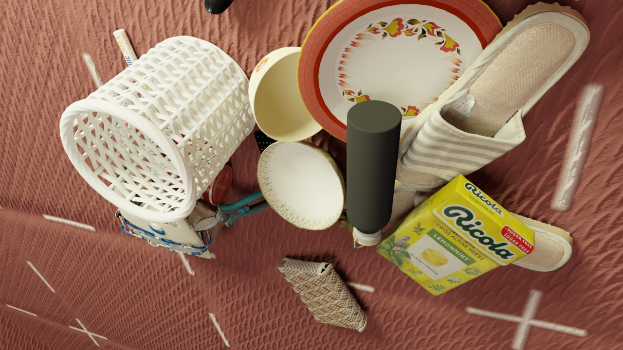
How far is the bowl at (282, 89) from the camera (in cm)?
55.9
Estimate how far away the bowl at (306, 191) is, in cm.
65.6
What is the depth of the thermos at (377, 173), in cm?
57.5
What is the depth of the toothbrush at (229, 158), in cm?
75.7
